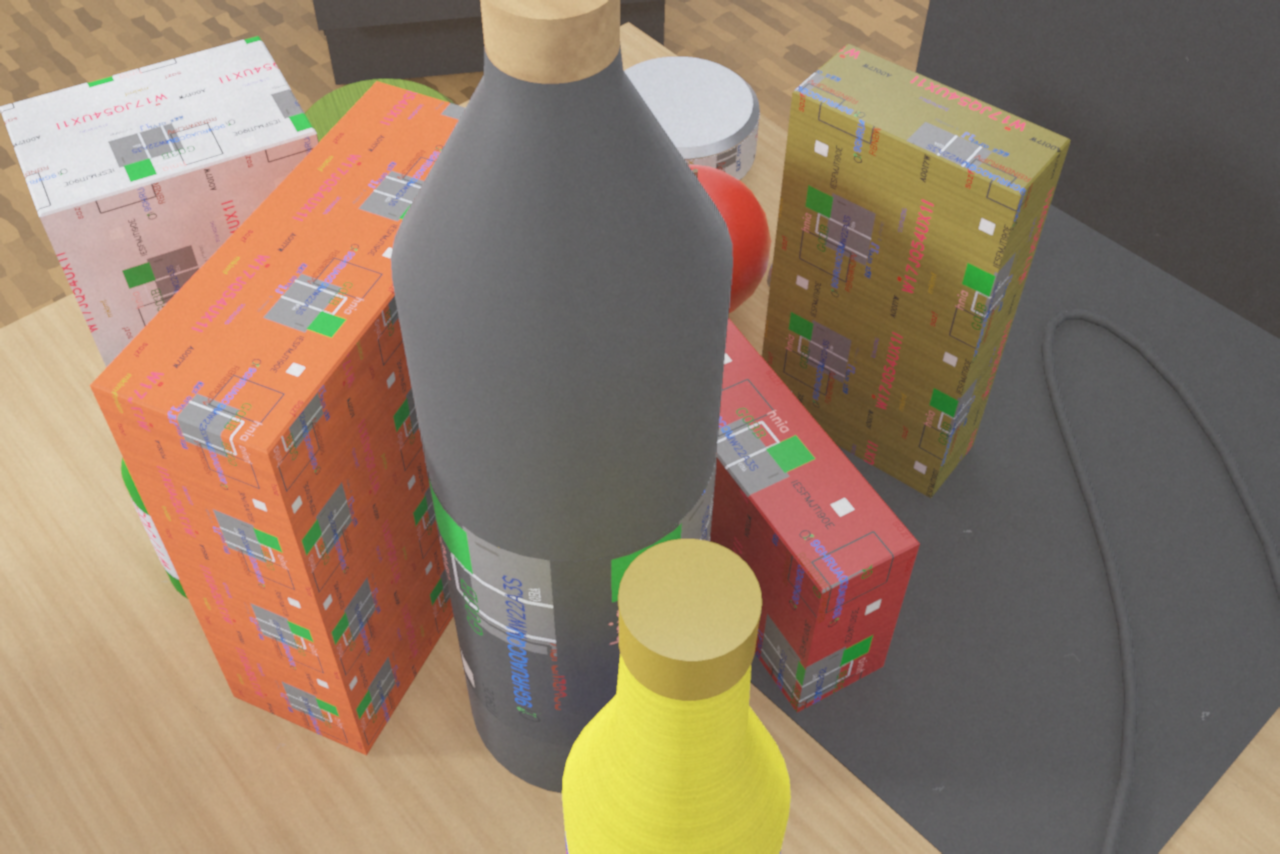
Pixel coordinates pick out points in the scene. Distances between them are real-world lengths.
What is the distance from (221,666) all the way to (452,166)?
266mm

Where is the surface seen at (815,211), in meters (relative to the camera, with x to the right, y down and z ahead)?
(0.068, -0.083, 0.519)

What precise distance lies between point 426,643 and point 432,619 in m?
0.01

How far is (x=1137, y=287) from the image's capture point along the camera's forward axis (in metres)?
0.67

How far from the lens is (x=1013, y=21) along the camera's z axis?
3.254ft

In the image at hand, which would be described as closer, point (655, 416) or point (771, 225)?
point (655, 416)

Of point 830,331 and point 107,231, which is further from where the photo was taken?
point 830,331

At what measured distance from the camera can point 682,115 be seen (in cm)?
69.9

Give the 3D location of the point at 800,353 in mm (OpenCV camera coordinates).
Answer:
(69, -32, 579)

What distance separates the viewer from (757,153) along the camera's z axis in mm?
735

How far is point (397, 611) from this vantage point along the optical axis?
0.49 meters

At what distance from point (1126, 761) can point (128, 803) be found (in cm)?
37.0

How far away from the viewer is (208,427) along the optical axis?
37.1cm

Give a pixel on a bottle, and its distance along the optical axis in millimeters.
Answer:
(559,365), 318 millimeters

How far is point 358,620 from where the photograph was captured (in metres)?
0.46

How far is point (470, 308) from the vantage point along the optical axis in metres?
0.32

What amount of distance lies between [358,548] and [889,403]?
0.24 meters

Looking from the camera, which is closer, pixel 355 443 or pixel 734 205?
pixel 355 443
